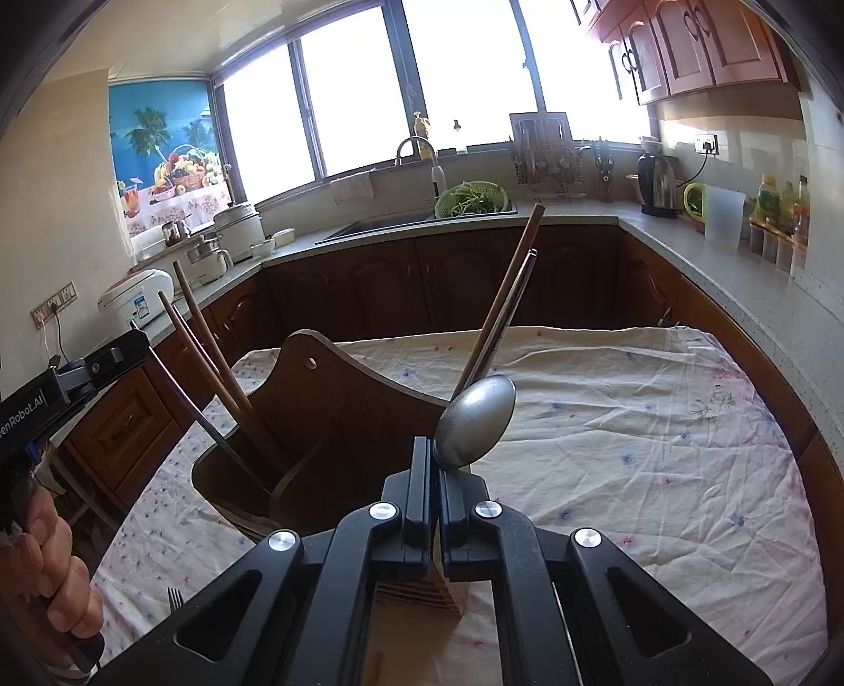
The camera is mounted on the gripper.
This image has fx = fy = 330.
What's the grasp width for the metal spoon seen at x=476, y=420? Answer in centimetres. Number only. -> 2.0
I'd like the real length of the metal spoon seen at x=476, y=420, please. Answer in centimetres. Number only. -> 3.7
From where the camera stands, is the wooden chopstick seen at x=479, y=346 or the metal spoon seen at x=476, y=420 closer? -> metal spoon
